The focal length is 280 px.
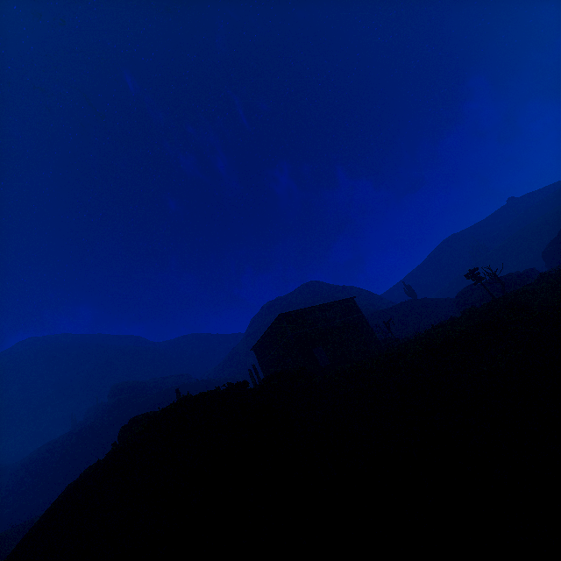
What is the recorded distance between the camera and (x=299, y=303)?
70.8 m

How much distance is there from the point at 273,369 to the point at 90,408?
169 feet

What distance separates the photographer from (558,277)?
818 inches

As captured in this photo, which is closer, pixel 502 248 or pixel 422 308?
pixel 422 308

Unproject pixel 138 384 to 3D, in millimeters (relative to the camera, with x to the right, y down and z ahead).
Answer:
(-28850, 21038, 56812)

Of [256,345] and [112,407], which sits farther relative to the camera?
[112,407]

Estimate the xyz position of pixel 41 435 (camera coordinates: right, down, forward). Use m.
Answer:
(-54.10, 35.04, 63.53)

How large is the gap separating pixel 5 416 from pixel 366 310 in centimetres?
9106

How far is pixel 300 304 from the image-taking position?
70.1 metres

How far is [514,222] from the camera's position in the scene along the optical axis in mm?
79625

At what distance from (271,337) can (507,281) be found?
30894 millimetres

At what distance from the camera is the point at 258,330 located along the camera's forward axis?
2852 inches

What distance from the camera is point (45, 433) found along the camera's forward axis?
6388 centimetres

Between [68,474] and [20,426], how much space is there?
41.3 meters

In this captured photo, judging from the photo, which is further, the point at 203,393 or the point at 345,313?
the point at 345,313

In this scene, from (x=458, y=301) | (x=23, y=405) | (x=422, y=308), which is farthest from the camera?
(x=23, y=405)

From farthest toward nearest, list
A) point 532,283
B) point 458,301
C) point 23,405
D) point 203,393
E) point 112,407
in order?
point 23,405 > point 112,407 > point 458,301 > point 532,283 > point 203,393

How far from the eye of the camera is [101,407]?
5459cm

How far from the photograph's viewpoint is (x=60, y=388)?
3066 inches

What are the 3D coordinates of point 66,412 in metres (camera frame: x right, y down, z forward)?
(-52.62, 32.39, 68.88)

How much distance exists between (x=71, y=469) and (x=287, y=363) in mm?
39302

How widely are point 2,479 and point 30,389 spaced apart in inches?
1586

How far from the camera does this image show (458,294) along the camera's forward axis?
135 feet
